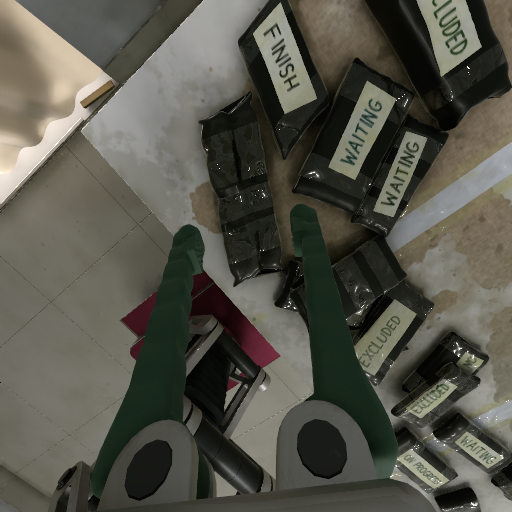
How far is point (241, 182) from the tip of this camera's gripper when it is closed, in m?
0.057

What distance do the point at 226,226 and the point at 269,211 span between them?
0.043m

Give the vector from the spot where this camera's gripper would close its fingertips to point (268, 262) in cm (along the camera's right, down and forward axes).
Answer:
(2.0, 2.6, 5.3)

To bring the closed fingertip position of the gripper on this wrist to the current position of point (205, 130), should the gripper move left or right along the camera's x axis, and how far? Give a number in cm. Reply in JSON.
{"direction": "left", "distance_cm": 3.5}

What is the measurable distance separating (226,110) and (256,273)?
5.86 inches

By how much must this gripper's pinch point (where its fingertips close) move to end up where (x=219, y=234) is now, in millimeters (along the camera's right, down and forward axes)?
(-31, -3, 68)

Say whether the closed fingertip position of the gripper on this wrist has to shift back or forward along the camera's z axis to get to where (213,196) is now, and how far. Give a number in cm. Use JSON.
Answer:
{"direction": "forward", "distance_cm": 5.8}

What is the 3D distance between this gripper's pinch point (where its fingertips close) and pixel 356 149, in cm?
12.4

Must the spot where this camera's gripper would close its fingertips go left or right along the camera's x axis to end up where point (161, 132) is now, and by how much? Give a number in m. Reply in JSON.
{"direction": "left", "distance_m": 0.082}

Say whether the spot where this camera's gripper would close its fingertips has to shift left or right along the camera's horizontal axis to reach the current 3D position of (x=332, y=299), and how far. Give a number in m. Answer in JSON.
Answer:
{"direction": "right", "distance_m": 0.035}

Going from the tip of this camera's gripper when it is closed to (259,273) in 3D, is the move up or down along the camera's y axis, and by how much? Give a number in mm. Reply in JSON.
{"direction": "down", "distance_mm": 38}

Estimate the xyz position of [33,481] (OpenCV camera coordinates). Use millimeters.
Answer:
(-1408, 1427, 1431)

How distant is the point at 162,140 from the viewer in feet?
0.710

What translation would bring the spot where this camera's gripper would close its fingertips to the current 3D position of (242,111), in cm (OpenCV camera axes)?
(-0.4, -10.2, 1.8)

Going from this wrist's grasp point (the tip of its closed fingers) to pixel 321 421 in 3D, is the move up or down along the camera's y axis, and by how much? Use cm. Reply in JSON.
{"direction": "down", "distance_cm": 5.4}

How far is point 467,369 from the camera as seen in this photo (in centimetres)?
26.2

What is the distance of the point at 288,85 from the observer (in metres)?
0.188

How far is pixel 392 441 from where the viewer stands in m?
0.045

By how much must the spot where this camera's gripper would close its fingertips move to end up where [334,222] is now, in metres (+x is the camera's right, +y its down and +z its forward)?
(0.089, -0.015, 0.063)
